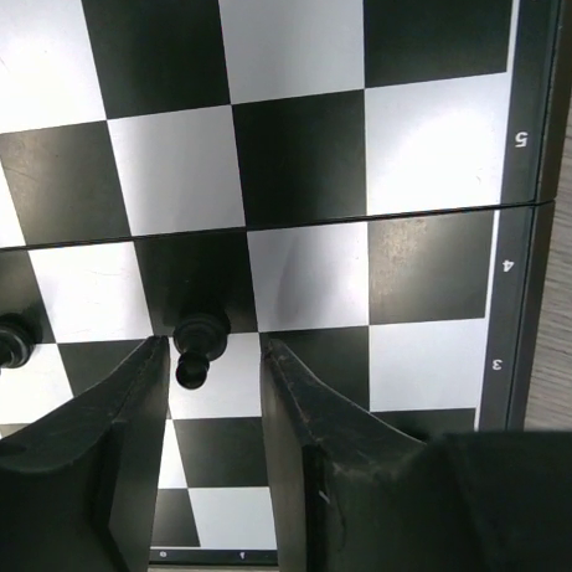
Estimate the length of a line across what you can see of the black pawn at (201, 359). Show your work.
Actual size ~ 2.1 cm
Opposite edges: (201, 313), (201, 385)
Size in pixels = 385 - 313 = 72 px
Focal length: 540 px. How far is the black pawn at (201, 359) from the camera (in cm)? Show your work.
Distance = focal length * actual size / size in pixels = 540 * 2.1 / 72 = 15.8 cm
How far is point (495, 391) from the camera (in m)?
0.159
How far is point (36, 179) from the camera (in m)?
0.143
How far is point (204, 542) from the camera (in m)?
0.202
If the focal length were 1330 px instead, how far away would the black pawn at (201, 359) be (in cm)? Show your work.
Distance = focal length * actual size / size in pixels = 1330 * 2.1 / 72 = 38.8 cm
